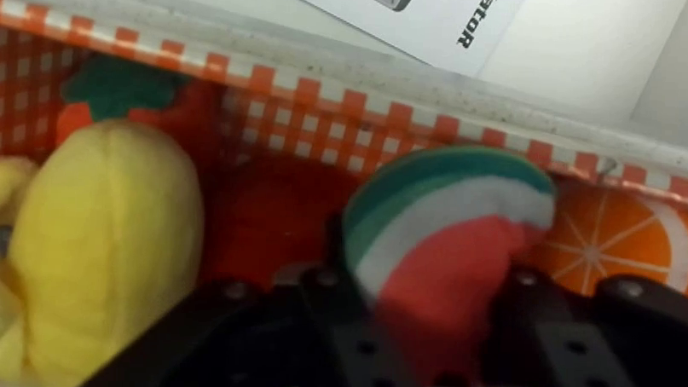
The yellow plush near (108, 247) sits 148 mm from the camera.
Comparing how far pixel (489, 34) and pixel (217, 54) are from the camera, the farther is pixel (489, 34).
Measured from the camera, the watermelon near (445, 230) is 133 mm away.
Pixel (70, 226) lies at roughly 147 mm from the camera.
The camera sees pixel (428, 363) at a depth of 137 mm.
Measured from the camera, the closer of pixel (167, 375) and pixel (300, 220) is pixel (167, 375).
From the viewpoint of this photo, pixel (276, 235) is 186 mm away.
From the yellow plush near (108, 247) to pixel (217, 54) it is 55 mm.
